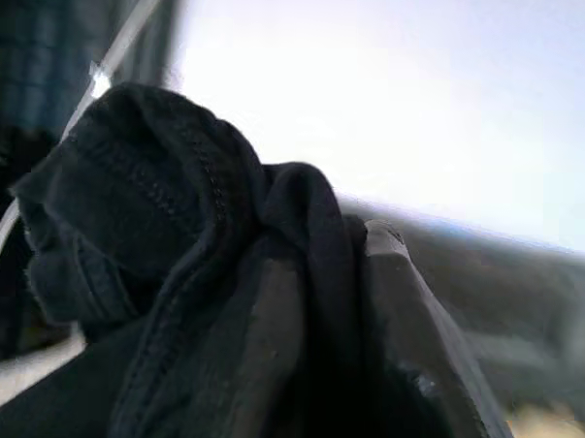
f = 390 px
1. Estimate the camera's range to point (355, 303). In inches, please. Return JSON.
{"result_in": 2.7}
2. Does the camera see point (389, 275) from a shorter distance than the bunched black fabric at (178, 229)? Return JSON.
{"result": true}
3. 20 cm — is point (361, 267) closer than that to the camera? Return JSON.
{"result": true}
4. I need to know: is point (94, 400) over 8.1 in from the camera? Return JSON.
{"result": false}
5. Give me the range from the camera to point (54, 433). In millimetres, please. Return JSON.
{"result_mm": 81}
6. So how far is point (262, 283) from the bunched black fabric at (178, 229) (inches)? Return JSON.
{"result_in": 1.4}
